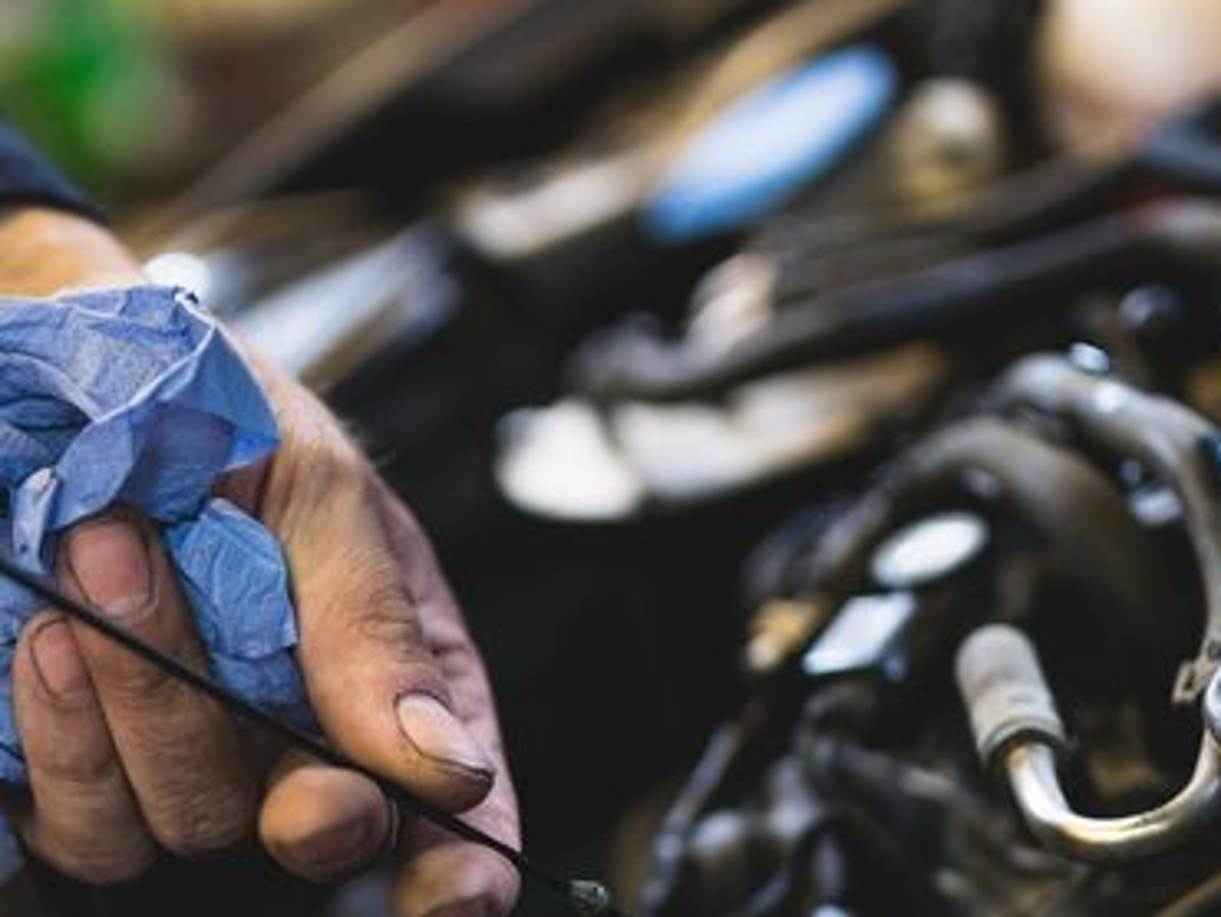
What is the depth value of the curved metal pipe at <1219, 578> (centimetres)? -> around 65.9 centimeters
